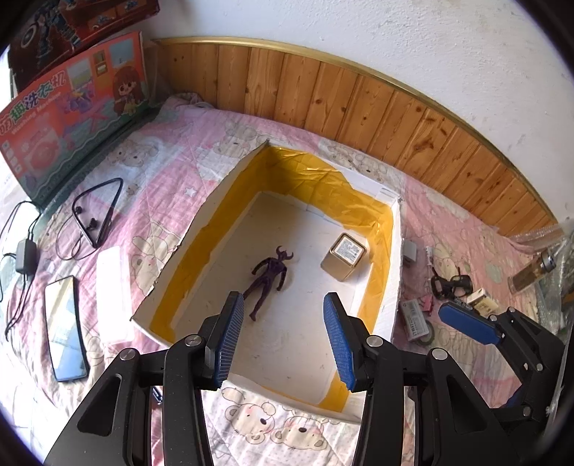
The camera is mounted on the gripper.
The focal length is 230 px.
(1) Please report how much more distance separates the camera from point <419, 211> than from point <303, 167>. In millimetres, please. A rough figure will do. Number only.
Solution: 142
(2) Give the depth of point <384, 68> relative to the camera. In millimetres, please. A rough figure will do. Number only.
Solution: 382
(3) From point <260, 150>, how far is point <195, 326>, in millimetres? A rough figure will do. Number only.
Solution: 266
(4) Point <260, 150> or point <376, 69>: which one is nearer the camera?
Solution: point <260, 150>
